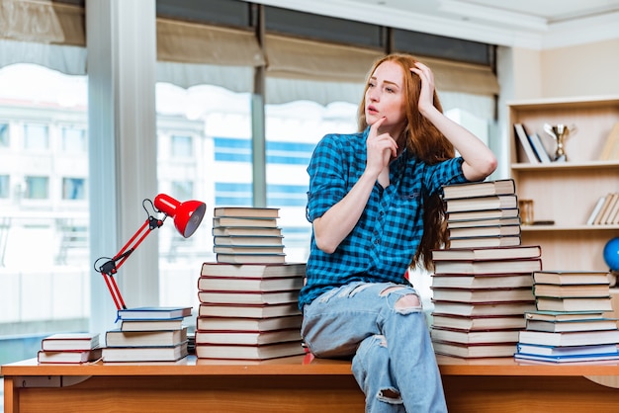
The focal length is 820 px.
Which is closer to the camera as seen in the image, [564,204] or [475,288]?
[475,288]

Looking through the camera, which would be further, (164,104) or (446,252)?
(164,104)

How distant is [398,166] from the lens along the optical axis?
2.35 meters

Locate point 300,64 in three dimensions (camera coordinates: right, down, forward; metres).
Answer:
(-0.06, -0.95, 5.48)

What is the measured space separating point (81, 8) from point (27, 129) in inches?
29.5

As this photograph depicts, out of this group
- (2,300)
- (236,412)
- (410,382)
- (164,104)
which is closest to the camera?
(410,382)

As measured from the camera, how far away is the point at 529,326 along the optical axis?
211cm

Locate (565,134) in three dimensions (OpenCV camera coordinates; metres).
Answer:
(1.61, -0.45, 5.18)

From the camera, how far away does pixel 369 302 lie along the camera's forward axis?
2.05 m

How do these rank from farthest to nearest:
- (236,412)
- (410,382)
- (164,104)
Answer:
(164,104), (236,412), (410,382)

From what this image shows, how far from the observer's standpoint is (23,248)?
13.8ft

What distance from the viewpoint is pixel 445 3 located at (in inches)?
230

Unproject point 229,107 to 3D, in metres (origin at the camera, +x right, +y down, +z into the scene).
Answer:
(-0.51, -0.63, 5.21)

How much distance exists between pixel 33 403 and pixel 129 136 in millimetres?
2215

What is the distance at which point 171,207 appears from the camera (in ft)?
8.24

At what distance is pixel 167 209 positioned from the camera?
2.51m

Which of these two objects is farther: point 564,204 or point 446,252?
point 564,204

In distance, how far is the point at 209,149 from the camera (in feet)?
16.7

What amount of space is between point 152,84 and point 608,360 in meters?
3.03

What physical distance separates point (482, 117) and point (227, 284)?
4743 millimetres

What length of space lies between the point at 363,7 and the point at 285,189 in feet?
4.65

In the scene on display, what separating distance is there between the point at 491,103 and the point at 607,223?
6.26 ft

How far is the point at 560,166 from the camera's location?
5141 millimetres
